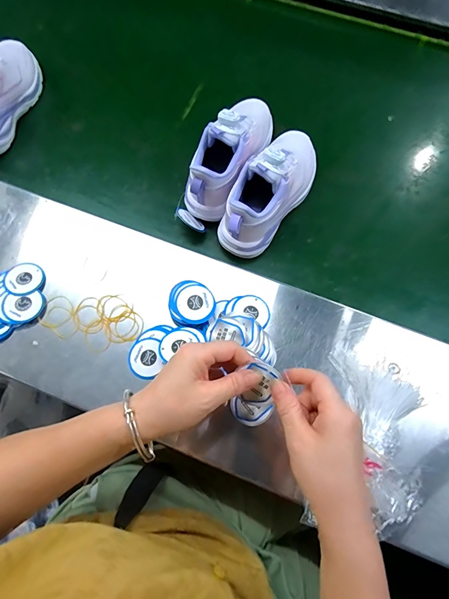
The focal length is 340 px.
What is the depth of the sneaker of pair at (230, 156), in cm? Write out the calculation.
Edge pixels: (261, 100), (182, 221)
Real span ≈ 20.9 cm
Span in pixels = √((261 − 182)² + (221 − 100)²) = 145 px
Depth = focal length × real span ÷ span in pixels = 340 × 20.9 ÷ 145 = 49.0 cm
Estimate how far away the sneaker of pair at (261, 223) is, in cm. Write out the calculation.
Edge pixels: (309, 137), (223, 248)
Real span ≈ 19.5 cm
Span in pixels = √((309 − 223)² + (248 − 137)²) = 140 px
Depth = focal length × real span ÷ span in pixels = 340 × 19.5 ÷ 140 = 47.4 cm
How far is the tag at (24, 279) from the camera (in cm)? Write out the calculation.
Edge pixels: (3, 279), (45, 279)
Real span ≈ 5.6 cm
Span in pixels = 45 − 3 = 42 px
Depth = focal length × real span ÷ span in pixels = 340 × 5.6 ÷ 42 = 45.3 cm
